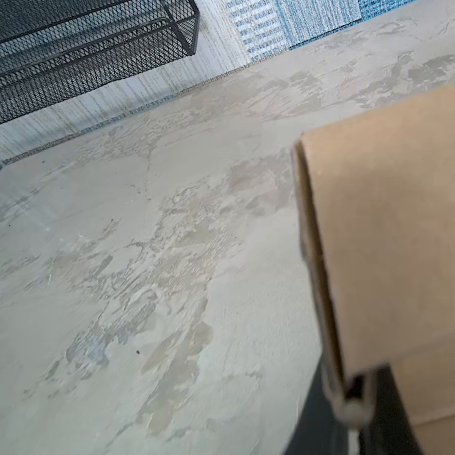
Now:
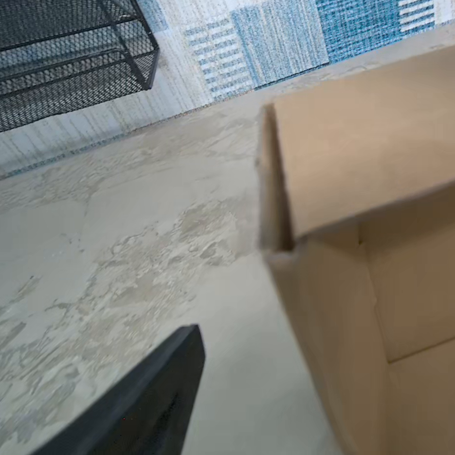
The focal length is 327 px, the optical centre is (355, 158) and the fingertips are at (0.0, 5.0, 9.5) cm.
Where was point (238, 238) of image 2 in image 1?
[278, 193]
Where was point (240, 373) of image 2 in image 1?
[281, 302]
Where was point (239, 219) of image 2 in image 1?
[278, 175]
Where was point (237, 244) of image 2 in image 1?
[276, 197]
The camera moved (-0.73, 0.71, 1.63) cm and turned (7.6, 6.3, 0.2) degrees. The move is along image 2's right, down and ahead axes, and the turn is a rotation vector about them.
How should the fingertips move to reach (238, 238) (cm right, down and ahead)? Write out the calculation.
Match in image 1: (278, 193)
Lens distortion: small
Without the rotation = (278, 193) rotated by (-7.6, -6.3, -0.2) degrees = (237, 240)
Disparity in y = 240 − 238 = 2 px, too small to triangulate
Estimated depth ≈ 26.2 cm
Right of the camera ≈ -9.3 cm
Down from the camera ≈ 6.0 cm
Offset = (right, down, depth) − fingertips = (-9.3, 6.0, 26.2) − (0.0, 5.0, 9.5) = (-9.3, 1.0, 16.7) cm
Between the fingers? no
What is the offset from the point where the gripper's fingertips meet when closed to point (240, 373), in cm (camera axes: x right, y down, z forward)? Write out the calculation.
Match in image 1: (281, 302)
Lens distortion: small
Without the rotation = (281, 302) rotated by (-7.6, -6.3, -0.2) degrees = (236, 364)
Disparity in y = 364 − 373 = -9 px, too small to triangulate
Estimated depth ≈ 18.1 cm
Right of the camera ≈ -6.4 cm
Down from the camera ≈ 11.1 cm
Offset = (right, down, depth) − fingertips = (-6.4, 11.1, 18.1) − (0.0, 5.0, 9.5) = (-6.4, 6.1, 8.6) cm
Between the fingers? no
